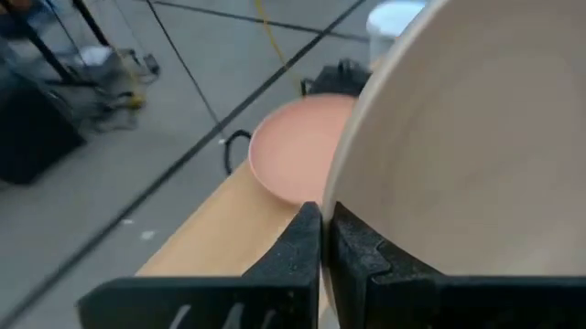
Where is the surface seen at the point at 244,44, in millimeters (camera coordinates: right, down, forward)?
(-475, -1140, 2731)

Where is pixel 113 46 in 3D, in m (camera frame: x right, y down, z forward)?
(-1.694, -1.135, 2.740)

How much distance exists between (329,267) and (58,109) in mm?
2414

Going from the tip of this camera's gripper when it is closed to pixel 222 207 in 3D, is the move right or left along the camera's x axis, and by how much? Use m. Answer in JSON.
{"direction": "left", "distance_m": 0.100}

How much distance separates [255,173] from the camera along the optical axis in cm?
39.0

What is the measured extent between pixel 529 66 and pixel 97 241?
1.88 m

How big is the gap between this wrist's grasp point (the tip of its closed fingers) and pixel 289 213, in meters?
0.25

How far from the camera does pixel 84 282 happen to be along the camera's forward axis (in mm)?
1411

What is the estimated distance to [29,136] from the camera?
5.969 feet

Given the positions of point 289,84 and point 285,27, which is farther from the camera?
point 285,27

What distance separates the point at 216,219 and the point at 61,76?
2.80 m

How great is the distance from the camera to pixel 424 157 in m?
0.12

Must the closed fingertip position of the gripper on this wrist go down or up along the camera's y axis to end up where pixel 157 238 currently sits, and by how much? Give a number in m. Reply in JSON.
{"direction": "down", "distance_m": 0.352}

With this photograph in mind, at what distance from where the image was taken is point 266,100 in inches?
85.18

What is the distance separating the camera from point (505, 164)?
0.13m

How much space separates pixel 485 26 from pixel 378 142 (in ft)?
0.18

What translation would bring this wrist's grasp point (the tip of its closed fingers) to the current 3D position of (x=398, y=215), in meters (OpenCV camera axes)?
(0.034, 0.001, 0.016)

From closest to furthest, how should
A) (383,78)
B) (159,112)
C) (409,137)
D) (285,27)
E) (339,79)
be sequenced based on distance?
(383,78) < (409,137) < (339,79) < (159,112) < (285,27)

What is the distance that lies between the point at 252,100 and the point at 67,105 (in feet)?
4.49

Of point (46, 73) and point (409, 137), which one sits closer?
point (409, 137)

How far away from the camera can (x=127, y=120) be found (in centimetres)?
219.3

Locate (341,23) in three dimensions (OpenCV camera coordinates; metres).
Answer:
(0.442, -1.371, 2.801)

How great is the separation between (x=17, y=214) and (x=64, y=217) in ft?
1.06

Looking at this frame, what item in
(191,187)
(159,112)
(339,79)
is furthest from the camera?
(159,112)

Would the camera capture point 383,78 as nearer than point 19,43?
Yes

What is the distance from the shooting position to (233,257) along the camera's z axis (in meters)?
0.33

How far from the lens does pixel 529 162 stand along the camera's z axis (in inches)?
5.19
